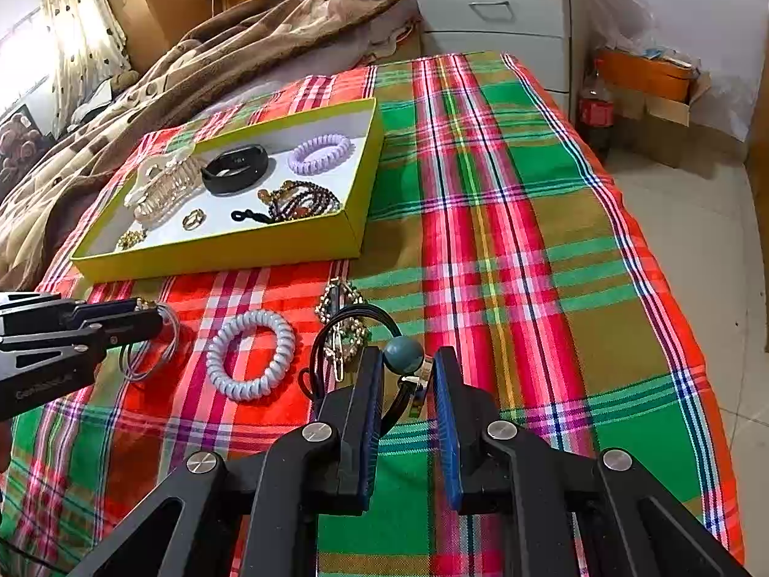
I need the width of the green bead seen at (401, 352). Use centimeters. 1.3 cm
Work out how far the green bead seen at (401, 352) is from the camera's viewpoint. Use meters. 0.119 m
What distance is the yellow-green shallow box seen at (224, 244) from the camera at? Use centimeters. 20.8 cm
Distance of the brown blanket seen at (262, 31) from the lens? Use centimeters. 97.2 cm
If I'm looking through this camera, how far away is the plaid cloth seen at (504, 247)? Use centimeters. 19.9 cm
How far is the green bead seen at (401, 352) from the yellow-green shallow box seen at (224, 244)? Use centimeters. 14.5 cm
